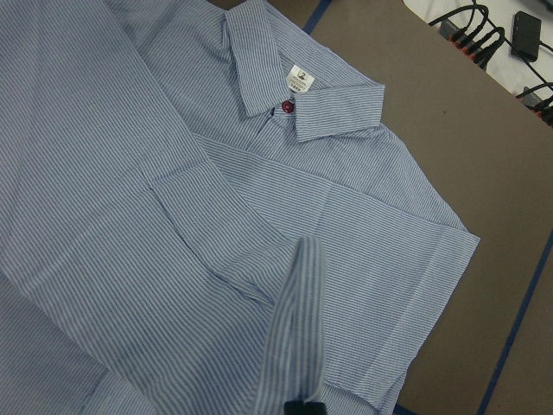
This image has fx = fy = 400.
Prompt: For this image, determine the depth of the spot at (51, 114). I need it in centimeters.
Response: It's roughly 34.1 cm from the lens.

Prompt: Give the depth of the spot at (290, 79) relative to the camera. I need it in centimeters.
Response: Its depth is about 41.3 cm.

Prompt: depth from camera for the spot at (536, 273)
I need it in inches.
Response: It's 19.7 in away.

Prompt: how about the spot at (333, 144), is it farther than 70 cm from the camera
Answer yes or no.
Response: no

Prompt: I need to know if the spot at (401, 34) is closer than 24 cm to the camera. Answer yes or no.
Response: no

